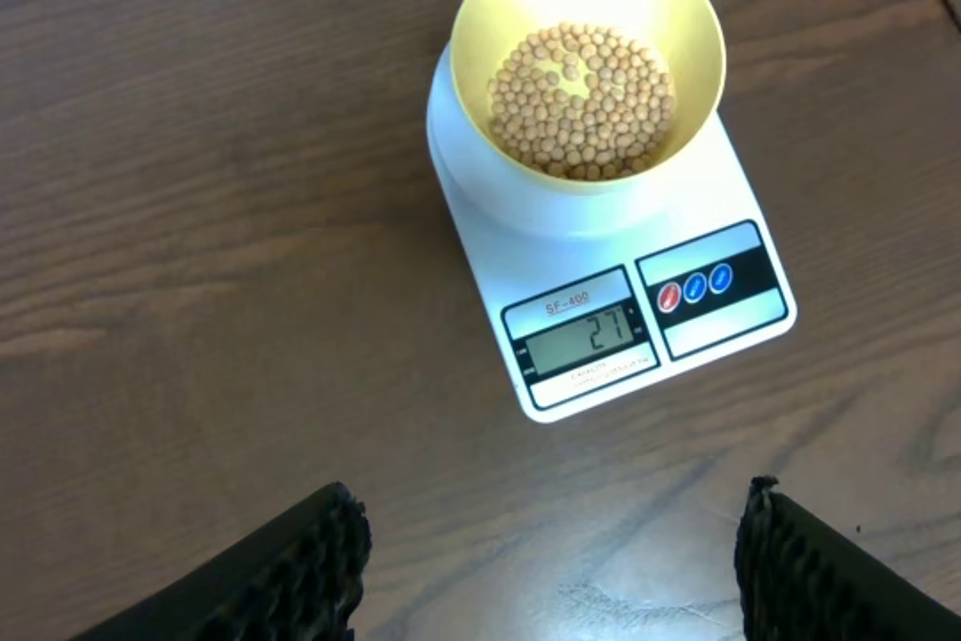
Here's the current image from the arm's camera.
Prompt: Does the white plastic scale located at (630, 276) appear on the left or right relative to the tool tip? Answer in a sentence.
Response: From the hand's current position, the white plastic scale is to the right.

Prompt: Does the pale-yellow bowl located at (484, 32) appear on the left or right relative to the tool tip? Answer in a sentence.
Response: From the hand's current position, the pale-yellow bowl is to the left.

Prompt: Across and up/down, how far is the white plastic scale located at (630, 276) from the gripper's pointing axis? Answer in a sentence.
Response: The in-plane displacement from the gripper axis to the white plastic scale located at (630, 276) amounts to 3.7 cm right and 3.8 cm down.

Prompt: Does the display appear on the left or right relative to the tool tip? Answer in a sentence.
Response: From the hand's current position, the display is to the right.

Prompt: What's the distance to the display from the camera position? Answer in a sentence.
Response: The depth of the display is 29.4 cm.

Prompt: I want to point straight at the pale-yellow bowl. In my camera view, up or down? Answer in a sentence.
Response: In the camera picture, the jaws need to travel toward the pale-yellow bowl by going up.

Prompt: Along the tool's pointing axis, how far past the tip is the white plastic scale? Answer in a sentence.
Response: In the pointing direction, the distance still to close between the jaws and the white plastic scale is 20.5 cm.

